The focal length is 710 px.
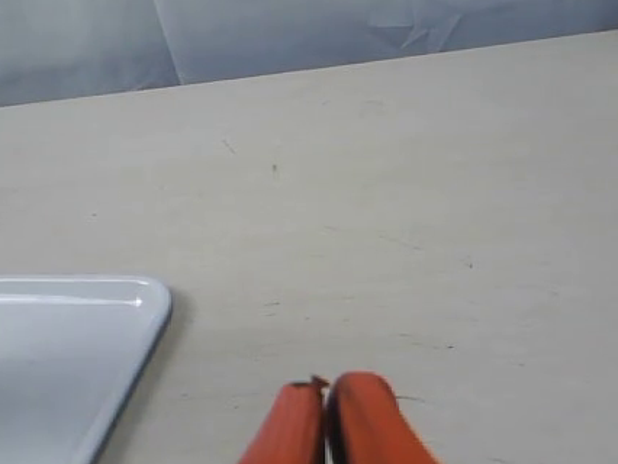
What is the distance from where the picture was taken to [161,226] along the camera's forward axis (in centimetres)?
50.1

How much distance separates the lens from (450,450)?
12.66 inches

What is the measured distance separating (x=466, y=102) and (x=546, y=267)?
217mm

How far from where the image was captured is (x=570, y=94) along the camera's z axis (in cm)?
57.0

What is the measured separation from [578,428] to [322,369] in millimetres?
127

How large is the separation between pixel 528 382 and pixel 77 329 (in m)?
0.26

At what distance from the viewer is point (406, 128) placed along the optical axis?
0.56 meters

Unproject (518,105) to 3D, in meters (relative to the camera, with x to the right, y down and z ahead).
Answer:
(0.167, -0.101, 0.569)

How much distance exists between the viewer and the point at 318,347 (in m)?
0.39

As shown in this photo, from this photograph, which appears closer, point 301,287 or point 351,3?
point 301,287

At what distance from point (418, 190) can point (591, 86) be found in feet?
0.64

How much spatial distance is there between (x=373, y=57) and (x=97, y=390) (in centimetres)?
46.0

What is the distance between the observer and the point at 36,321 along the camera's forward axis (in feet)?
1.44

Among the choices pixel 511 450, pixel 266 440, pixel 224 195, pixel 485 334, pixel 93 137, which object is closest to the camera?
pixel 266 440

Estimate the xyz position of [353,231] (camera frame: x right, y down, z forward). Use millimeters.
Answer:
(29, 0, 466)

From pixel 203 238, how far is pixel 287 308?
9.8 cm

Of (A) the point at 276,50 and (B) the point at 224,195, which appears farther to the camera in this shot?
(A) the point at 276,50

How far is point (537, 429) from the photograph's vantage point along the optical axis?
32.3 cm

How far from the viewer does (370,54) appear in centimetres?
71.8

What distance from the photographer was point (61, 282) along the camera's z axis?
0.45 meters

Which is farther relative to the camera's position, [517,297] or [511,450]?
[517,297]

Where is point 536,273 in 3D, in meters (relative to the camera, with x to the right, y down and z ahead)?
(0.130, 0.024, 0.407)

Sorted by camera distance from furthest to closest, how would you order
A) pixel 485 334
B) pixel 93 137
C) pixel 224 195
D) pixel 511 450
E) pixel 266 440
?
pixel 93 137
pixel 224 195
pixel 485 334
pixel 511 450
pixel 266 440
